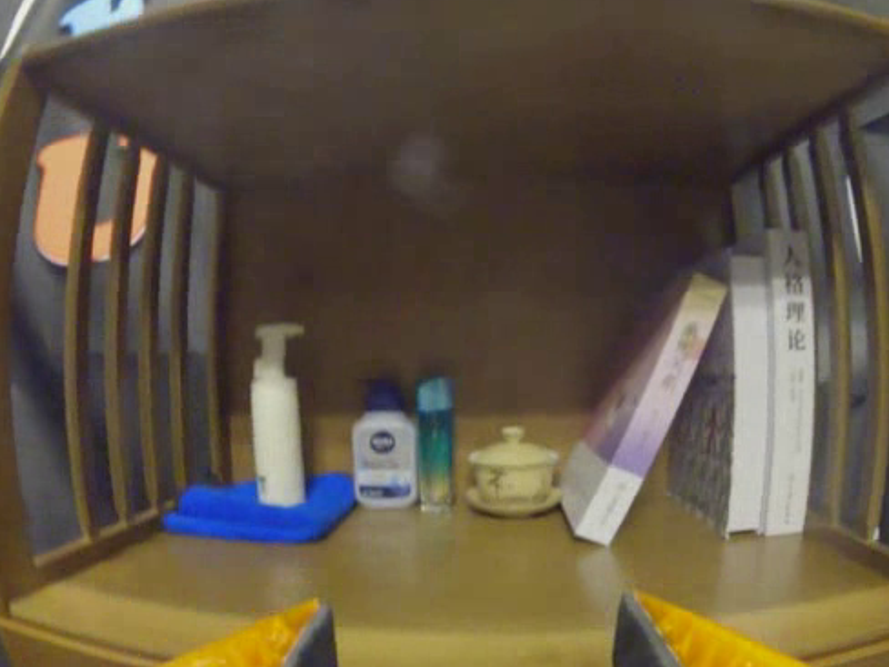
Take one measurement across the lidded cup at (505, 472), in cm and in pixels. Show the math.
Physical size ≈ 8.9 cm
Opposite edges: (467, 472), (560, 472)
Apparent size = 560 − 467 = 93 px
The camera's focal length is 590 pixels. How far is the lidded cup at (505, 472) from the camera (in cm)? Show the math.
Distance from the camera = focal length × physical size / apparent size = 590 × 8.9 / 93 = 56.5 cm
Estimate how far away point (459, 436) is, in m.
0.624
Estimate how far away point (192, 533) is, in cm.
46.6
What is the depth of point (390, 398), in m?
0.591
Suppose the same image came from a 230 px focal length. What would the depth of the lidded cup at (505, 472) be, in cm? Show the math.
Distance from the camera = focal length × physical size / apparent size = 230 × 8.9 / 93 = 22.0 cm
